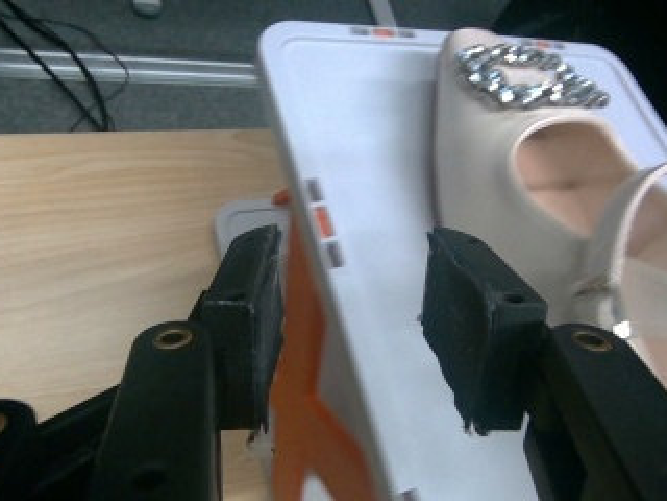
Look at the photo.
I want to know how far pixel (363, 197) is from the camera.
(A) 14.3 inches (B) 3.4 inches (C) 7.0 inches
(C)
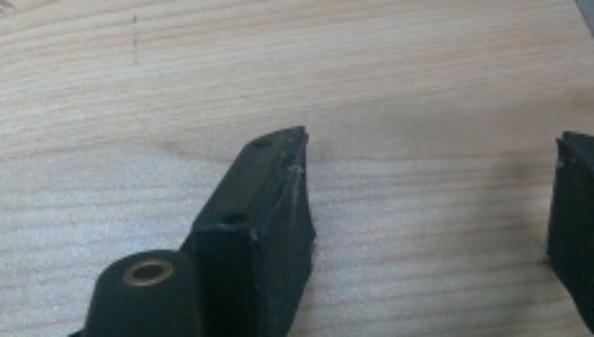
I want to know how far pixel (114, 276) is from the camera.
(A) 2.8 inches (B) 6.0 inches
(A)
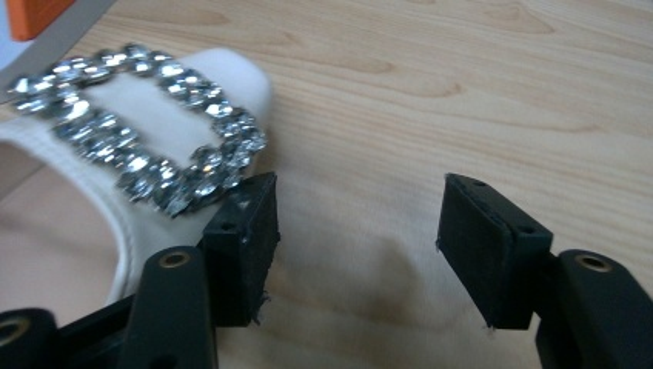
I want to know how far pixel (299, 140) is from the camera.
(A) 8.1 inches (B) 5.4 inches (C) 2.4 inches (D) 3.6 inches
(B)
